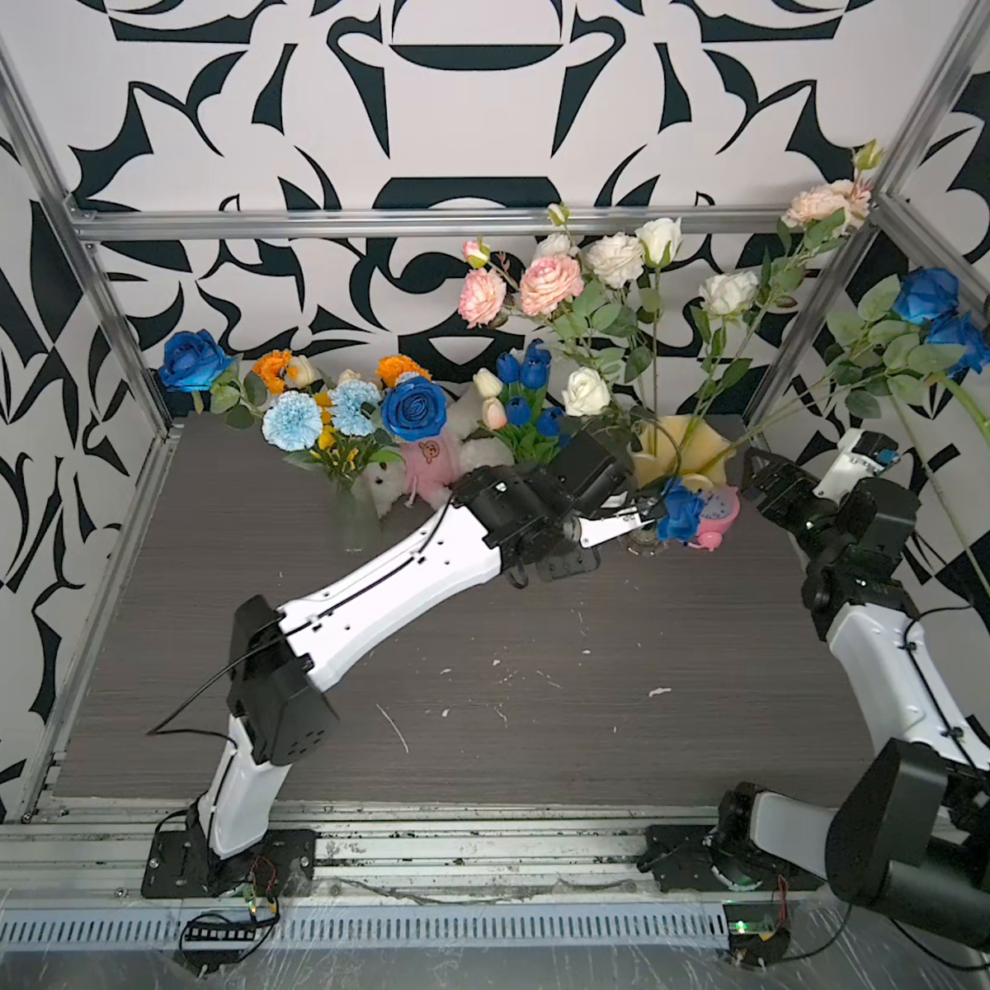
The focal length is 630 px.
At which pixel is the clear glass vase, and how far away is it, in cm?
(353, 535), 100.4 cm
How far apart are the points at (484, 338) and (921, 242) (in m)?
0.645
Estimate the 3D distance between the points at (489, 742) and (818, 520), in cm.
49.6
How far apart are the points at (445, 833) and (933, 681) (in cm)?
55.3
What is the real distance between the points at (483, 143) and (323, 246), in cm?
28.8
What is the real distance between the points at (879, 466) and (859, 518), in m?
0.107
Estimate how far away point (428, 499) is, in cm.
107.0
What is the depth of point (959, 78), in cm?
79.9
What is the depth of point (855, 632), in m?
0.567
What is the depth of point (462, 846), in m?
0.766
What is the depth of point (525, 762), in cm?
83.7
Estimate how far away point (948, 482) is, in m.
0.821
